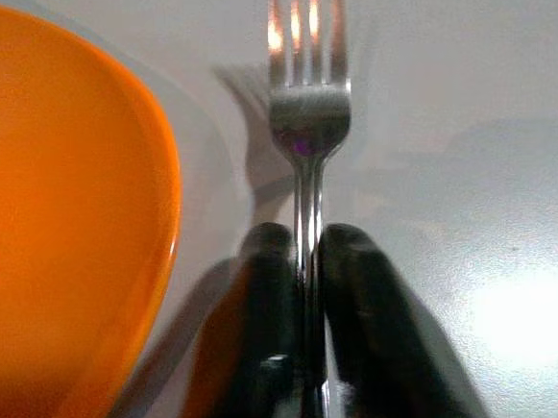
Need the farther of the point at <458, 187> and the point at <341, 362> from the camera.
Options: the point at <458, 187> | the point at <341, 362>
the point at <458, 187>
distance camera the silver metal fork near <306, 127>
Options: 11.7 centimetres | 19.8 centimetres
11.7 centimetres
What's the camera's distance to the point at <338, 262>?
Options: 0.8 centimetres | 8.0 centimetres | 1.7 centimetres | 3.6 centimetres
8.0 centimetres
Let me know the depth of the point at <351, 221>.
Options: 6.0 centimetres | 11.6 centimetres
11.6 centimetres
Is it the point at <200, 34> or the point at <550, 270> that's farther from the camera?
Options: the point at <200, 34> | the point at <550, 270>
the point at <200, 34>
